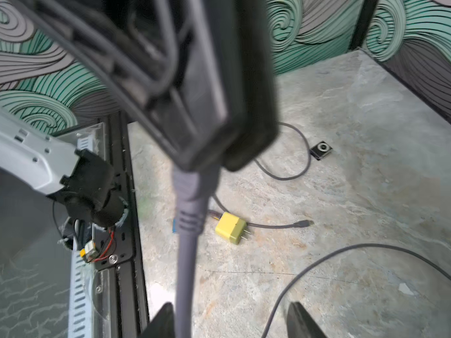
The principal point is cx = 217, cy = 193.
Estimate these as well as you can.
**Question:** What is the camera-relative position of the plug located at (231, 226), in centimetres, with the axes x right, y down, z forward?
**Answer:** (0.8, 6.0, 39.9)

